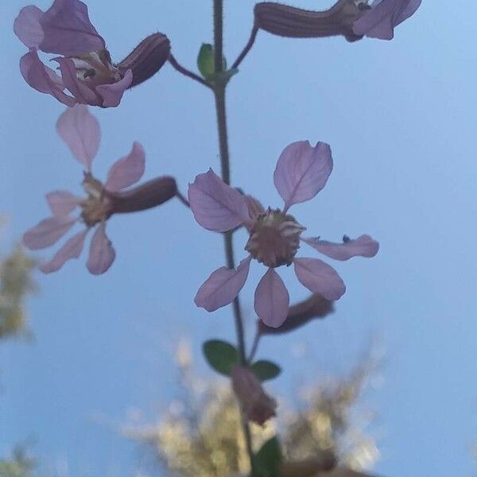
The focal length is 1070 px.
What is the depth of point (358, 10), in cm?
13.7
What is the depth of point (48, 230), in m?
0.16
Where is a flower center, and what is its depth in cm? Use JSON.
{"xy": [274, 238], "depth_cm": 13.6}
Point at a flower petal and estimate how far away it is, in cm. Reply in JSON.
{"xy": [345, 247], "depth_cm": 13.4}
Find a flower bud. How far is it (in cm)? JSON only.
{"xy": [300, 315], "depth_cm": 15.2}
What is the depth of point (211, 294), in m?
0.13
